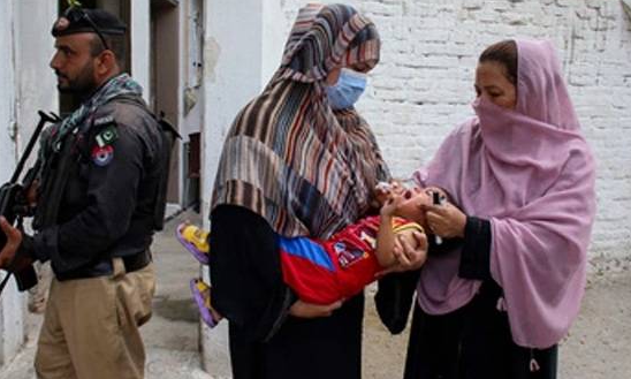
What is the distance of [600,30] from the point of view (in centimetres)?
570

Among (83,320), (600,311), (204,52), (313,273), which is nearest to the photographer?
(313,273)

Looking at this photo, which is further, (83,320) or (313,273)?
(83,320)

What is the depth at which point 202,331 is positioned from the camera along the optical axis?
144 inches

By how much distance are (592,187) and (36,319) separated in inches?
129

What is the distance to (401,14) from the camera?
5200 mm

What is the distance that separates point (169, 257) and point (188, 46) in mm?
3439

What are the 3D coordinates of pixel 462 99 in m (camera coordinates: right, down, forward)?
(1.15, -0.70, 5.42)

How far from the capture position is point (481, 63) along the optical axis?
203 centimetres

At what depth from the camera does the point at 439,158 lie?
2.28 m

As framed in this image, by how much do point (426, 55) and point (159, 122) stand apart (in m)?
3.24

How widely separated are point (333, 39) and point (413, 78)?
3551 millimetres

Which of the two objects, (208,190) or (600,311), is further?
(600,311)

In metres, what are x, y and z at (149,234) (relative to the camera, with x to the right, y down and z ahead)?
(-0.62, 0.17, 2.54)

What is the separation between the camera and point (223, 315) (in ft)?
6.09

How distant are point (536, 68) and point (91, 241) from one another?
58.1 inches

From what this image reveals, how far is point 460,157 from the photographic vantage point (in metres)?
2.19

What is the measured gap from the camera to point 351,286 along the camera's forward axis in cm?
181

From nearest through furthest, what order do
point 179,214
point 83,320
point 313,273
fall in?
point 313,273 < point 83,320 < point 179,214

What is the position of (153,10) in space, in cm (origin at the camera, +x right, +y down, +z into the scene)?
(-183, -202, 782)

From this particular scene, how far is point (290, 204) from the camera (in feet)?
5.87

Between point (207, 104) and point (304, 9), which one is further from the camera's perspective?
point (207, 104)

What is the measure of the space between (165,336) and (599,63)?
13.6 feet
